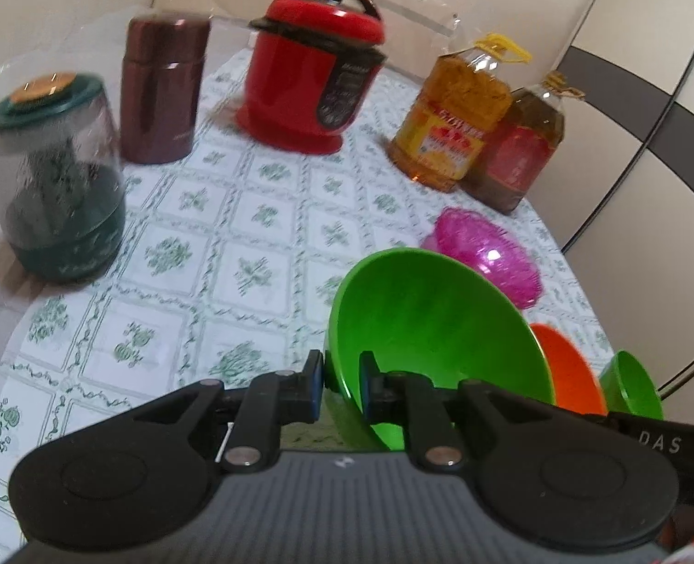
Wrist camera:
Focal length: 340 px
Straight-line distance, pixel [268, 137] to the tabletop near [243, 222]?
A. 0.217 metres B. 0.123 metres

A

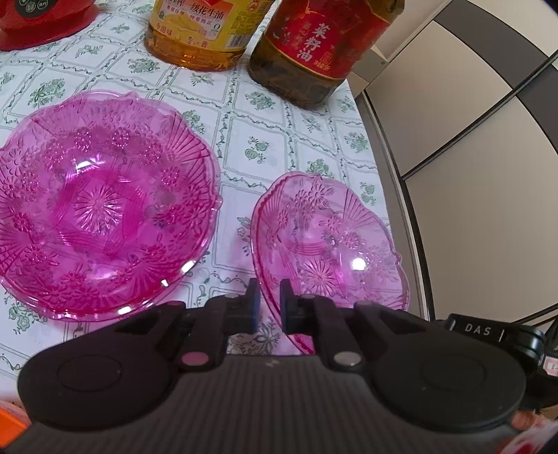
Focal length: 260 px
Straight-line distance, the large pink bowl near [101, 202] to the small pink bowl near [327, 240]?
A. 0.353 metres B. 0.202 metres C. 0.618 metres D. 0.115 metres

B

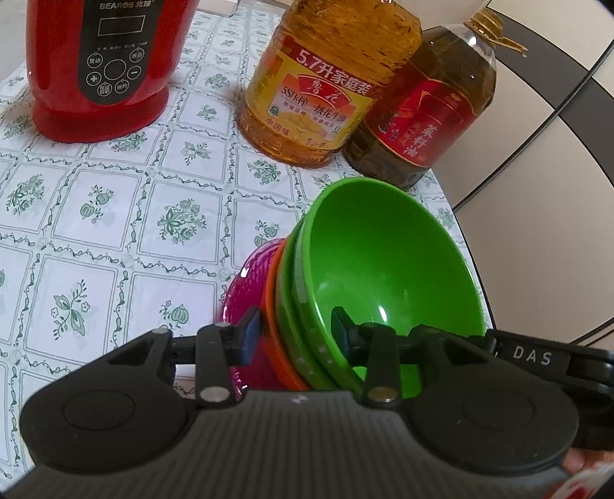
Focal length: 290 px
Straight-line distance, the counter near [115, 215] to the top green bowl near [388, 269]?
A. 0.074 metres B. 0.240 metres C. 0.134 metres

B

